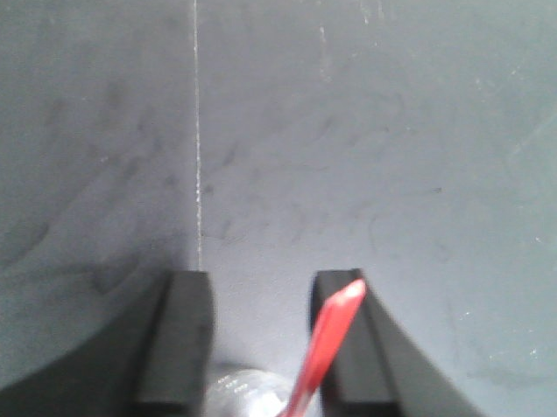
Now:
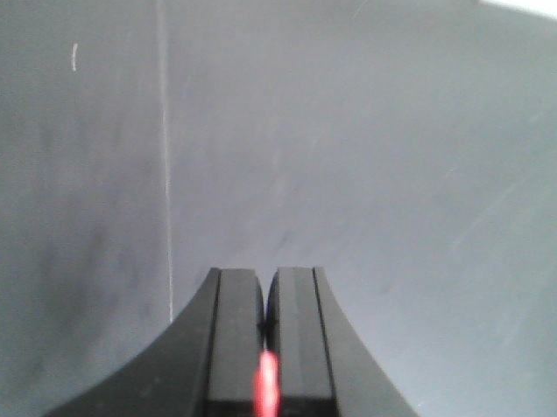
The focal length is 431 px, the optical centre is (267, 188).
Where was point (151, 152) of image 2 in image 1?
[177, 4]
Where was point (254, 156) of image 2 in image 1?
[298, 25]
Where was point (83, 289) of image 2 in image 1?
[96, 153]
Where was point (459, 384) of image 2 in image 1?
[505, 297]
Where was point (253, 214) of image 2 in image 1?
[294, 92]
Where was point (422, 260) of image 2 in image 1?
[477, 164]
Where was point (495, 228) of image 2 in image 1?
[556, 139]
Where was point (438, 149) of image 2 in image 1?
[504, 44]
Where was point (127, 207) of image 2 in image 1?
[148, 65]
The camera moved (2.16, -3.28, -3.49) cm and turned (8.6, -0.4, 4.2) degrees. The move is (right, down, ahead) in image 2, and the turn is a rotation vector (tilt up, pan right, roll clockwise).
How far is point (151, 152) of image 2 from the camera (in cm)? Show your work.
Match in image 1: (177, 4)
Lens distortion: small
With the camera's turn undone = (177, 4) rotated by (-8.6, 0.4, -4.2) degrees = (174, 83)
Shift in y = 83 - 152 = -69 px
Pixels from centre = 83 - 188 = -105 px
Depth = (focal length · move down - pixels from centre · move ahead) / shift = (431 · (-3.28) - (-105) · (-3.49)) / (-69) = (-1413.68 - 366.45) / (-69) = -1780.13 / (-69) = 25.8 cm
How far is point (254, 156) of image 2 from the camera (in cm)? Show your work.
Match in image 1: (298, 25)
Lens distortion: small
With the camera's turn undone = (298, 25) rotated by (-8.6, 0.4, -4.2) degrees = (290, 94)
Shift in y = 94 - 156 = -62 px
Pixels from centre = 94 - 188 = -94 px
Depth = (focal length · move down - pixels from centre · move ahead) / shift = (431 · (-3.28) - (-94) · (-3.49)) / (-62) = (-1413.68 - 328.06) / (-62) = -1741.74 / (-62) = 28.1 cm
